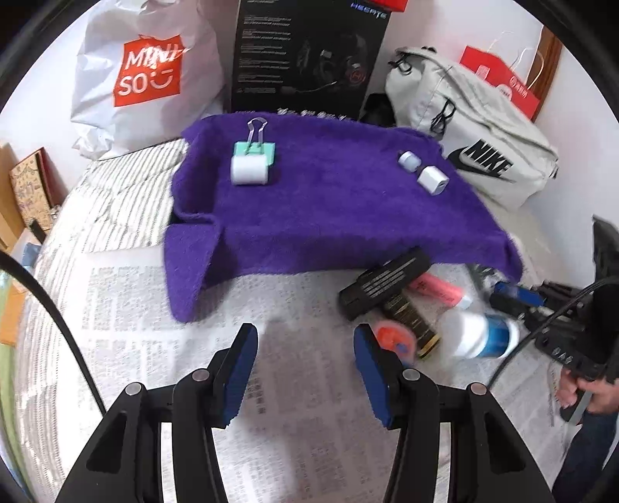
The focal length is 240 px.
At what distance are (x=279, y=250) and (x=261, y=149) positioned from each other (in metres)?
0.139

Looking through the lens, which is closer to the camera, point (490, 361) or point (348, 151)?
point (490, 361)

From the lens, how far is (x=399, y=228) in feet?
0.533

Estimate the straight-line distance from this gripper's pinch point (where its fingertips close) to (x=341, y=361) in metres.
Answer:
0.035

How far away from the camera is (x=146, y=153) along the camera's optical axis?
23.6 cm

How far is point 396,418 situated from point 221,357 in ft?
0.228

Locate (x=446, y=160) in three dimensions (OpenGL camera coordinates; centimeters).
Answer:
(20.7, 15.8, -27.8)

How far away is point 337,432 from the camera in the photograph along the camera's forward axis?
4.46 inches

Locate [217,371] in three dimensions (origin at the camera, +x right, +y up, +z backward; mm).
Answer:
(-33, -38, -79)

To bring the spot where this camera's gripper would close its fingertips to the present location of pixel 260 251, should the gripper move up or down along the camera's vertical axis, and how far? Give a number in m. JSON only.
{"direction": "up", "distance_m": 0.045}

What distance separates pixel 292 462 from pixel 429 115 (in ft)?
1.410

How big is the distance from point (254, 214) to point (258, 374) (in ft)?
0.414

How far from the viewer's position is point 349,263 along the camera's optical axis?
17.4cm

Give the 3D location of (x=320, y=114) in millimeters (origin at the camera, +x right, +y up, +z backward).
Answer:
(24, 243, -319)

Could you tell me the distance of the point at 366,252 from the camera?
0.543 ft

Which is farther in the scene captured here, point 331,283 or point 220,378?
point 331,283

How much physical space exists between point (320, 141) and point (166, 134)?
0.208m

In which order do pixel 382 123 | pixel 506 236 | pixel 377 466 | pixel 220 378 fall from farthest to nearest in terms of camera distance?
pixel 382 123 > pixel 506 236 > pixel 377 466 > pixel 220 378

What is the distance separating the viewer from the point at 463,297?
0.167 m

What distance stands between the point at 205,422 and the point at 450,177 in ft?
1.186

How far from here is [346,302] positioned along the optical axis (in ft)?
0.482

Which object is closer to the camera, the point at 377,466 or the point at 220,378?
the point at 220,378

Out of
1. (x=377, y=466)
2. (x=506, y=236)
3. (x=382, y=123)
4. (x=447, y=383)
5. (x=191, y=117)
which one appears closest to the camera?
(x=377, y=466)

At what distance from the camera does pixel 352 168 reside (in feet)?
0.849

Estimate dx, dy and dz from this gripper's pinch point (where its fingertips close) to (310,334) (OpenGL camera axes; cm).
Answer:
(0.3, -0.8, -1.8)

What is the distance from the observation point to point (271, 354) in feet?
0.449

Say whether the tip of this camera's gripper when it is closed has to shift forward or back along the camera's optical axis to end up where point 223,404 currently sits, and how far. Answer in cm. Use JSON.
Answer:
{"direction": "back", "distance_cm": 6.6}
